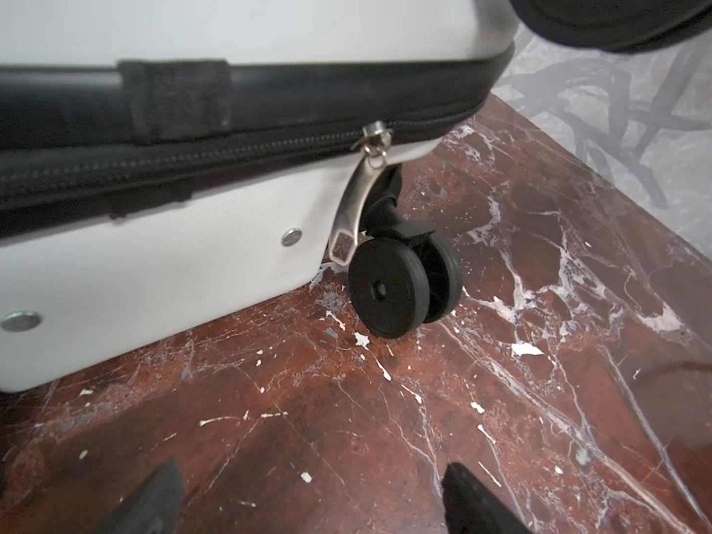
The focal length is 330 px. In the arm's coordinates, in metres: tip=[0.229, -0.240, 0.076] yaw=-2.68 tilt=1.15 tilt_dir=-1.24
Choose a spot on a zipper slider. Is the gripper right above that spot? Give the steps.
Zipper slider: at (373, 144)
Where the gripper would land: (265, 518)
Gap right in the picture ≈ 0.009 m
Gap up in the picture ≈ 0.090 m
Picture right, in the arm's axes = (cos(yaw), sin(yaw)) = (cos(-2.68), sin(-2.68)) = (-0.895, -0.445)
Picture up, in the arm's axes = (-sin(yaw), cos(yaw)) = (0.445, -0.895)
Move = gap right × picture right + gap up × picture up = 0.009 × (-0.895, -0.445) + 0.090 × (0.445, -0.895) = (0.032, -0.085) m
Goal = tip + move = (0.229, -0.240) + (0.032, -0.085) = (0.261, -0.325) m
Length of the move = √(0.032² + (-0.085)²) = 0.091 m
Lined up (within 0.02 m)? 0.091 ≥ 0.02, so no
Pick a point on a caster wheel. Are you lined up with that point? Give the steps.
Caster wheel: at (389, 294)
Where the gripper would land: (265, 518)
Gap right in the picture ≈ 0.057 m
Gap up in the picture ≈ 0.100 m
Picture right, in the arm's axes = (cos(yaw), sin(yaw)) = (cos(-2.68), sin(-2.68)) = (-0.895, -0.445)
Picture up, in the arm's axes = (-sin(yaw), cos(yaw)) = (0.445, -0.895)
Move = gap right × picture right + gap up × picture up = 0.057 × (-0.895, -0.445) + 0.100 × (0.445, -0.895) = (-0.007, -0.115) m
Goal = tip + move = (0.229, -0.240) + (-0.007, -0.115) = (0.222, -0.355) m
Length of the move = √((-0.007)² + (-0.115)²) = 0.115 m
Lined up (within 0.02 m)? 0.115 ≥ 0.02, so no
